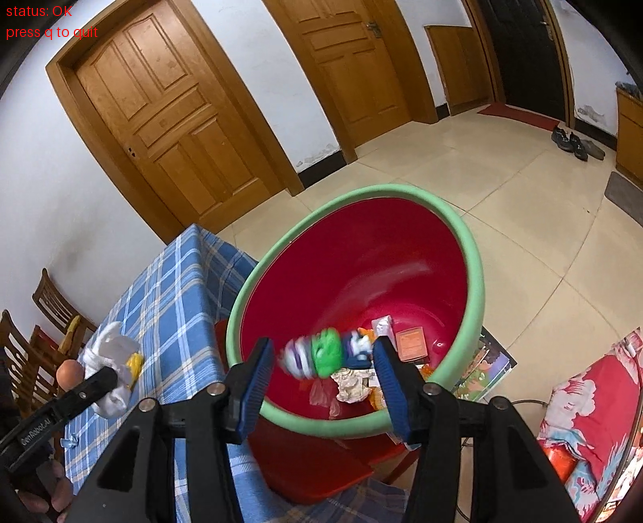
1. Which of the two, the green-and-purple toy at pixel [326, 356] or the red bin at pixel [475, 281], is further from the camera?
red bin
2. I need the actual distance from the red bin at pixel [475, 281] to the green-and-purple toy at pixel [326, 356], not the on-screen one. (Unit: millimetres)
110
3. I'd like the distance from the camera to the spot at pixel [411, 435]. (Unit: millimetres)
62
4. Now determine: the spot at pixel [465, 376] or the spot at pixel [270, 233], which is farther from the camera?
spot at pixel [270, 233]
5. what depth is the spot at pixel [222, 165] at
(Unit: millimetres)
1464
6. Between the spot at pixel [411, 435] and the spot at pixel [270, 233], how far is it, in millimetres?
1414
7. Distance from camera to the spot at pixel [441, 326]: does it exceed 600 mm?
nope
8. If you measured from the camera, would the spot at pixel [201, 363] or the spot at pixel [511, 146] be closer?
spot at pixel [201, 363]
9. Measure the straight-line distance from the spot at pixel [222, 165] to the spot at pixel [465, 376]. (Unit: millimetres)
1731
